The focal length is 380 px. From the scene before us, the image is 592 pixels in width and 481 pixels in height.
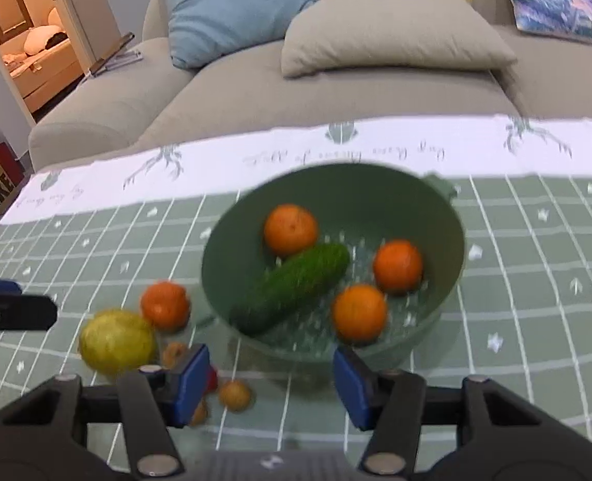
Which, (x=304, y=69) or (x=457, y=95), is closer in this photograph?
(x=457, y=95)

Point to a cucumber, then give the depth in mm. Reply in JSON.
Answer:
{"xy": [293, 288], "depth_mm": 270}

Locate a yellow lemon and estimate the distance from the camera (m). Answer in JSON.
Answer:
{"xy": [117, 340], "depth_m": 0.280}

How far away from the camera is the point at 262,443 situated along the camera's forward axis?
0.254 metres

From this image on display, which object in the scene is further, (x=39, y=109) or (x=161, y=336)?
(x=39, y=109)

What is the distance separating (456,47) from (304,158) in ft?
1.227

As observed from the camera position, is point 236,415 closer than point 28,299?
No

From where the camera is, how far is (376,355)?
215mm

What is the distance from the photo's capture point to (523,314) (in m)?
0.285

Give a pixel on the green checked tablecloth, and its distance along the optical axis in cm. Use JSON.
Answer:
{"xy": [561, 301], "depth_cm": 28.2}

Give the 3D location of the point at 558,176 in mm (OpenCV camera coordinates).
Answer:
(329, -84, 399)

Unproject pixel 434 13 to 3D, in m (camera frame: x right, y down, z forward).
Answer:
(0.284, -0.461, 0.652)

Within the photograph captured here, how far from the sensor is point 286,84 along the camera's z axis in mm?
698

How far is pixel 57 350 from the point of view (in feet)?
1.142

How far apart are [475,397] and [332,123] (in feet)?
1.793

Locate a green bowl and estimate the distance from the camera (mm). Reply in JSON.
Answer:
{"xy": [354, 192], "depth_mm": 355}

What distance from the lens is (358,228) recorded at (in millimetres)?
372

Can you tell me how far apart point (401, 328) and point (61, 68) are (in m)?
3.814

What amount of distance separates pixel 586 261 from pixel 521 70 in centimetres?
51.0

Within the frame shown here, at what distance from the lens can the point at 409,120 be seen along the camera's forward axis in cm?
53.7

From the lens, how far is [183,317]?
0.334m
